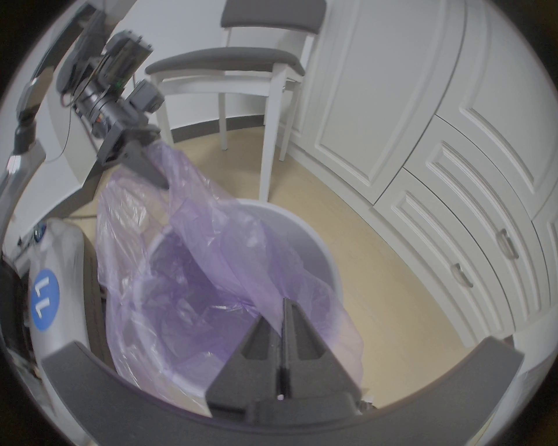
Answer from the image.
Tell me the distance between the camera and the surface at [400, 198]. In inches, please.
16.0in
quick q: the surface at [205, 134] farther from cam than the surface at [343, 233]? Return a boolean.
True
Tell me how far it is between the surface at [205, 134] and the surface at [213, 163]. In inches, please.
15.7in
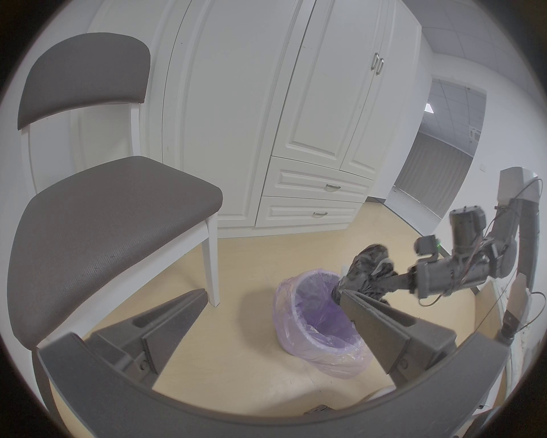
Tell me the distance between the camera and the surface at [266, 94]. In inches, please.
16.1in
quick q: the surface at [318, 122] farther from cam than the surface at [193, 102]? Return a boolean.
True
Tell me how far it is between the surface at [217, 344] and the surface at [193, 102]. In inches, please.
30.0in
